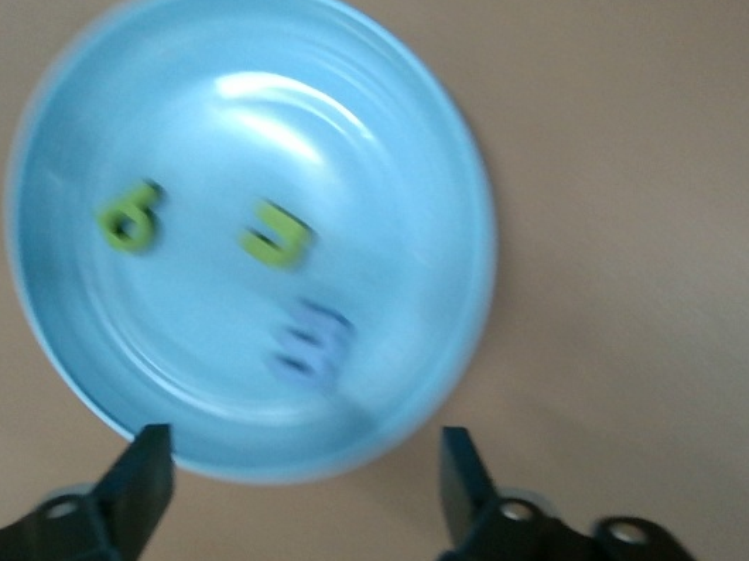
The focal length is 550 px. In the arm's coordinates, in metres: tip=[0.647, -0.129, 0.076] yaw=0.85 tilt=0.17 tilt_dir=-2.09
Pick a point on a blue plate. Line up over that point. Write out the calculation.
Blue plate: pixel (252, 223)
Spot straight below the gripper: (340, 386)
Gap right in the image ≈ -0.038 m
Gap up in the image ≈ 0.068 m
Image right, in the arm's axes = (cos(yaw), sin(yaw)) = (cos(0.85), sin(0.85)) = (0.660, 0.751)
Image up, in the arm's axes = (-sin(yaw), cos(yaw)) = (-0.751, 0.660)
Move = gap right × image right + gap up × image up = -0.038 × (0.660, 0.751) + 0.068 × (-0.751, 0.660) = (-0.076, 0.016) m
Goal = tip + move = (0.647, -0.129) + (-0.076, 0.016) = (0.571, -0.113) m
Distance to move = √((-0.076)² + 0.016²) = 0.078 m
Already lined up (within 0.02 m)? 0.078 ≥ 0.02, so no
